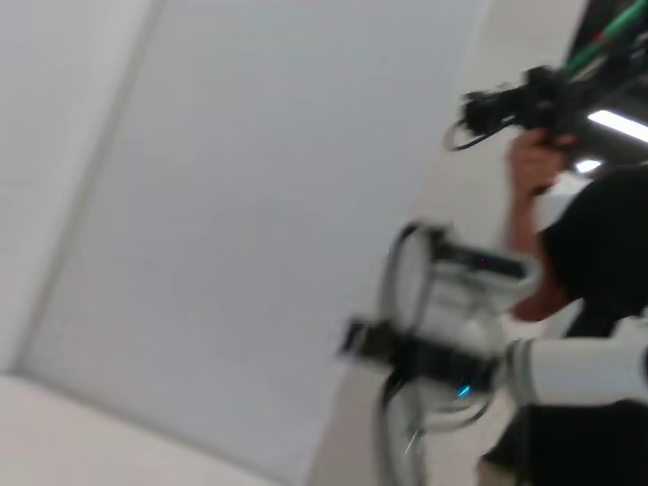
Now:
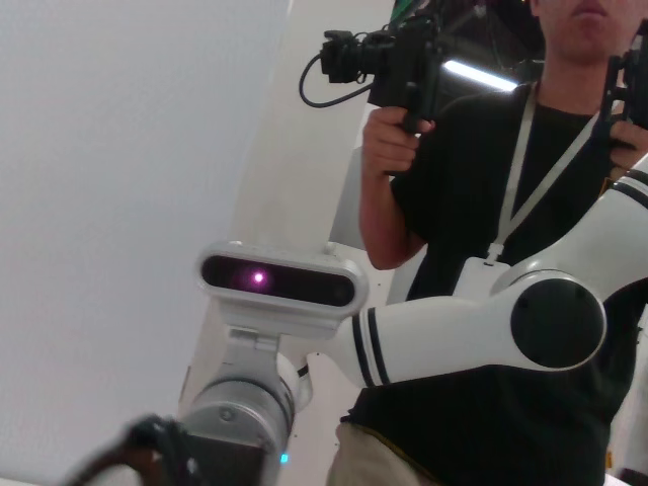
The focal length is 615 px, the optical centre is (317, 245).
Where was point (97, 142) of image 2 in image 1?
[288, 175]
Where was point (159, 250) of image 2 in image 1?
[326, 270]
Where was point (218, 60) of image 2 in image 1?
[394, 113]
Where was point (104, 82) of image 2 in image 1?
[300, 127]
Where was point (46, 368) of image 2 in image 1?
[225, 357]
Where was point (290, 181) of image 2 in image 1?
[442, 223]
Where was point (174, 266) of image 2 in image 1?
[337, 285]
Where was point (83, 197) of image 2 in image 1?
[271, 220]
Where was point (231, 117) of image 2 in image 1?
[400, 162]
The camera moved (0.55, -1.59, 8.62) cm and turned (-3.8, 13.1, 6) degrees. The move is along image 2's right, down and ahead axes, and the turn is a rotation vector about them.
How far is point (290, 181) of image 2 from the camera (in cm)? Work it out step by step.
Match in image 1: (442, 223)
Lens distortion: small
Corrected for the turn = (442, 223) rotated by (3.8, -13.1, -6) degrees = (295, 177)
Shift in x = 295 - 290 = 5 px, too small to triangulate
Estimated depth: about 121.7 cm
